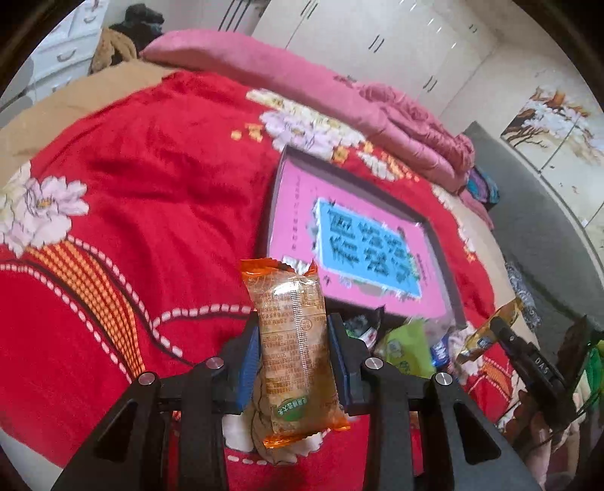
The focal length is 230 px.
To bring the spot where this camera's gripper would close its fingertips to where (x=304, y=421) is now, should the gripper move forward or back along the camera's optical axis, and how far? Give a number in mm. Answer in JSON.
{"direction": "back", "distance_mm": 40}

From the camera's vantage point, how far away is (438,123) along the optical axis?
80.0cm

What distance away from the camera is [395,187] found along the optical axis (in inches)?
17.31

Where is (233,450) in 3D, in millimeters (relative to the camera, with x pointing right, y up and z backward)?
(-39, -118, -104)

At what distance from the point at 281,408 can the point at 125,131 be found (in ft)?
1.092

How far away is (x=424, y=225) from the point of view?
399 mm

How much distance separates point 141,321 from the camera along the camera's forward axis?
0.411 ft

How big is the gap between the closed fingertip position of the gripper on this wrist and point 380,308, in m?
0.093

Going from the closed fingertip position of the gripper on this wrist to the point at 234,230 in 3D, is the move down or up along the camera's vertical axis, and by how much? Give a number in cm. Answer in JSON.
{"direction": "up", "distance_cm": 6.1}

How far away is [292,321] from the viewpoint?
0.109 metres

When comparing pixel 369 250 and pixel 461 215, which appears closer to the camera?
pixel 369 250

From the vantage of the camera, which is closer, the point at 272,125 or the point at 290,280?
the point at 290,280

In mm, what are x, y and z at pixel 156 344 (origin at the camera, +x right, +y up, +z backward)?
(-86, -52, -116)

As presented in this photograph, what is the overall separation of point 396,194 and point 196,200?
38.0 cm

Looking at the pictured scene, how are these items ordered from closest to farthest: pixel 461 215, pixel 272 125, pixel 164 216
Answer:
pixel 164 216 → pixel 272 125 → pixel 461 215

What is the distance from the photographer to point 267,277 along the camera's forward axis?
117 mm

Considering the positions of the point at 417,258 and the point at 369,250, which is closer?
the point at 369,250

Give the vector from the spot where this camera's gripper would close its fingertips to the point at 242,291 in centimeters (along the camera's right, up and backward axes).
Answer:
(-4.3, 1.0, -4.8)

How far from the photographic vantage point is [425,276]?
329 millimetres

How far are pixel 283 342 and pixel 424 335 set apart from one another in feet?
0.425

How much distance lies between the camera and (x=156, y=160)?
0.206m

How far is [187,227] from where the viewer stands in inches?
7.44

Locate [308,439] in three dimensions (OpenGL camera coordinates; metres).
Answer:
(0.008, -0.131, -0.132)

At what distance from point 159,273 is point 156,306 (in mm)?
25

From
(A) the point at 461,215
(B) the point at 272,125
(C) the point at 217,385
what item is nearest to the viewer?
(C) the point at 217,385

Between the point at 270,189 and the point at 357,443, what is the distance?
0.871ft

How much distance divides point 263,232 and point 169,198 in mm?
108
